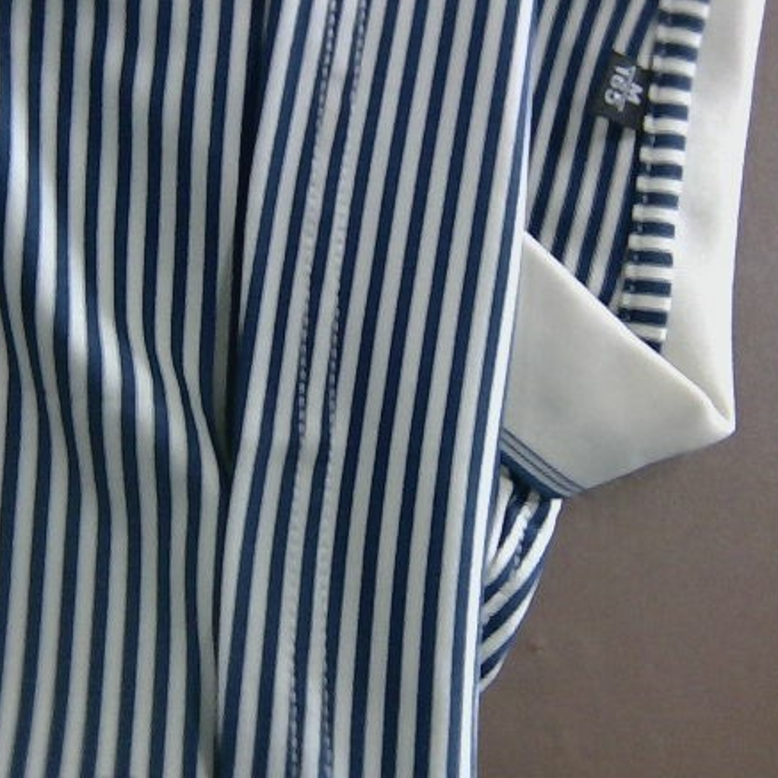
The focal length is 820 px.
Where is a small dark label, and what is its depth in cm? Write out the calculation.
Location: (620, 97)
Opposite edges: (613, 119), (636, 63)
Size in pixels = sqrt((636 - 613)^2 + (119 - 63)^2) = 61 px
True size ≈ 1.3 cm
Distance = focal length * true size / size in pixels = 820 * 1.3 / 61 = 17.5 cm
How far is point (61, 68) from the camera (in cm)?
16.3
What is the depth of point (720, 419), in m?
0.18
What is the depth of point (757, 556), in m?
0.20
